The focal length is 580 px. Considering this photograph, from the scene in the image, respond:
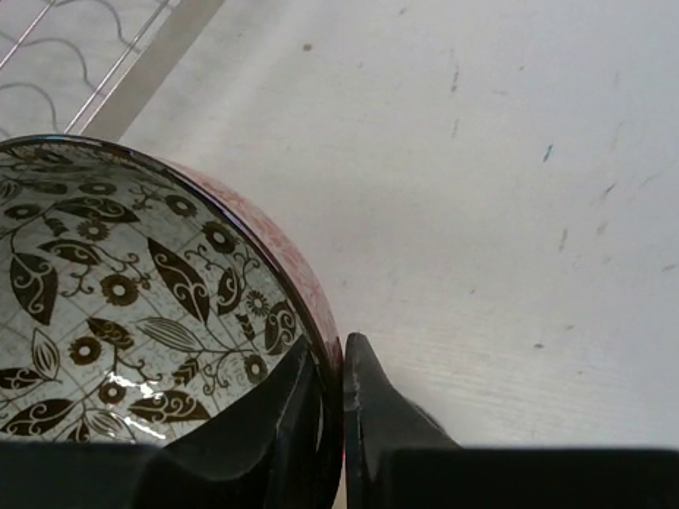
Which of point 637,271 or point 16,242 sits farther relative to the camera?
point 637,271

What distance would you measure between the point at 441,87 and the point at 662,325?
0.210 metres

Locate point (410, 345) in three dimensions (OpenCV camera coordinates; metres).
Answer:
(0.044, 0.057, 0.355)

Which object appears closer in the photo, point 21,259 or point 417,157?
point 21,259

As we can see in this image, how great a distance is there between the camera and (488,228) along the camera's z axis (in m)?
0.366

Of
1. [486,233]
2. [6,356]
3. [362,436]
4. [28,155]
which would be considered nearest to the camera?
[362,436]

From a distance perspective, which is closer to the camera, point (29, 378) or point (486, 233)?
point (29, 378)

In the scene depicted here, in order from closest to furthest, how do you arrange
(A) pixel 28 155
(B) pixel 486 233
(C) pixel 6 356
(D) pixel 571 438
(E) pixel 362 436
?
(E) pixel 362 436
(A) pixel 28 155
(C) pixel 6 356
(D) pixel 571 438
(B) pixel 486 233

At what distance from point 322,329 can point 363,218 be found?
262 millimetres

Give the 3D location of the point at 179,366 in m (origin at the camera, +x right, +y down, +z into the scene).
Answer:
(-0.049, 0.034, 0.175)

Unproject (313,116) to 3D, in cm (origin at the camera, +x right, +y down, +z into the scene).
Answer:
(-1.8, -9.8, 41.2)

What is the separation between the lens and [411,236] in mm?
374

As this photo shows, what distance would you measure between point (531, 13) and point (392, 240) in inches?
7.44

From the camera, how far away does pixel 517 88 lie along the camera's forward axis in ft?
1.275

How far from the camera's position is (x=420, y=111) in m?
0.398

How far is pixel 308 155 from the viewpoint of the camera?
0.405 metres

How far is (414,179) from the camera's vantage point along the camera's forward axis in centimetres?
38.5

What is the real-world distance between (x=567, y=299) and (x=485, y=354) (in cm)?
6.1

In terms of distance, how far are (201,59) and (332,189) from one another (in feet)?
0.500

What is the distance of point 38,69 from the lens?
0.411 metres

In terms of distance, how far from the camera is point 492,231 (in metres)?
0.365

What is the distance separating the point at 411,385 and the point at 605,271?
0.137 m

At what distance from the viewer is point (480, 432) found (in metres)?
0.332
